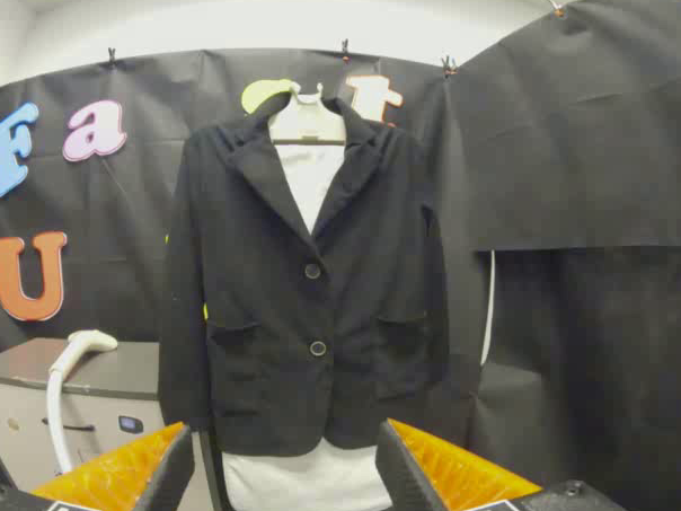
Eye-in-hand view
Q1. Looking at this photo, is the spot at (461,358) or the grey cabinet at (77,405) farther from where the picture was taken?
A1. spot at (461,358)

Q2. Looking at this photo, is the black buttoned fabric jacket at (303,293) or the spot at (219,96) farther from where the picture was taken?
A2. spot at (219,96)

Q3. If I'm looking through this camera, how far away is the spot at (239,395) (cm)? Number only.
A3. 45.1

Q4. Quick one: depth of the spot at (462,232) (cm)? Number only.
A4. 109.5

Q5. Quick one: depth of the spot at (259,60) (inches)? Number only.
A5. 39.0

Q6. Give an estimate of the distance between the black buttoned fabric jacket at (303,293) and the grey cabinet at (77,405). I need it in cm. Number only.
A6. 42.7

